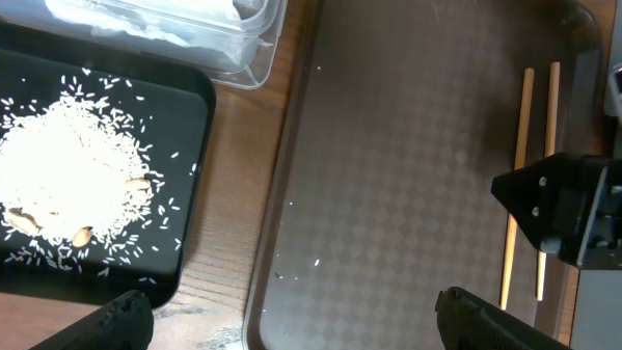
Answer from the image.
Given the black tray at (21, 52) and the dark brown serving tray at (385, 222), the closer one to the gripper is the dark brown serving tray.
